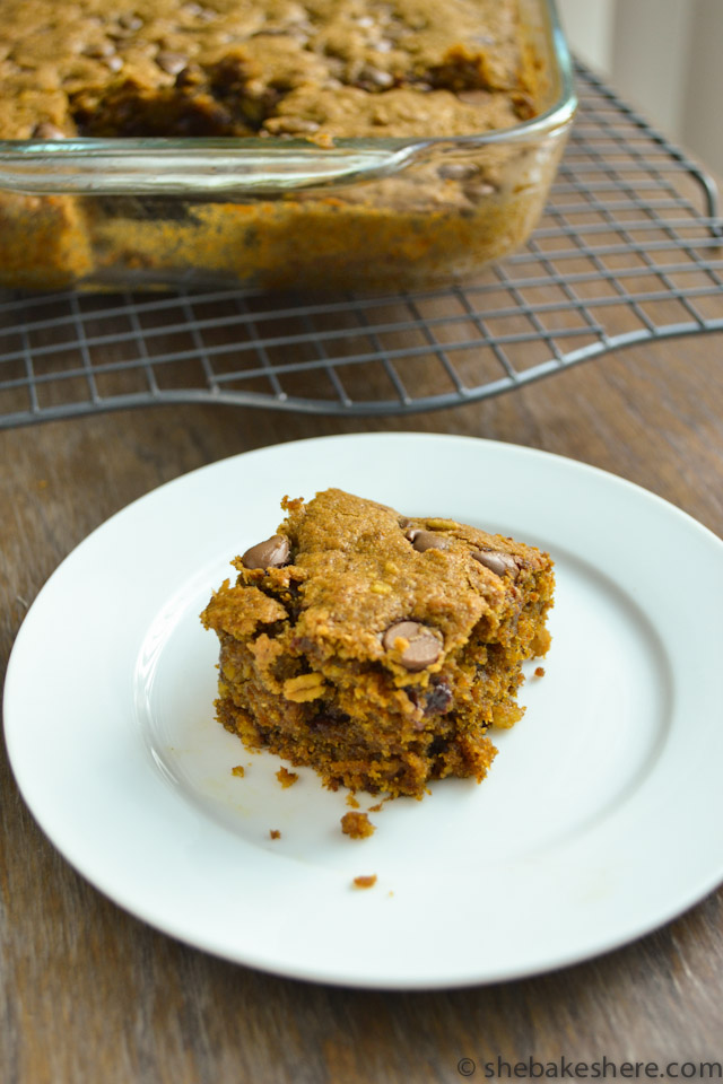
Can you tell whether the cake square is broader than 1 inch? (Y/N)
Y
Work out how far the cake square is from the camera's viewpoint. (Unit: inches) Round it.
Around 13 inches.
